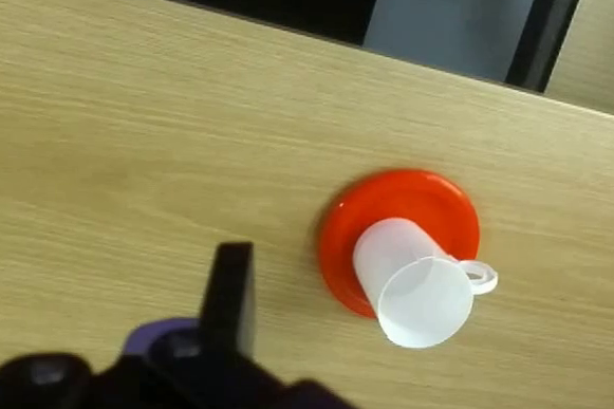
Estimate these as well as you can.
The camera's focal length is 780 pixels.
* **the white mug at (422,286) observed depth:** 552 millimeters
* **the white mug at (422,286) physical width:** 99 millimeters
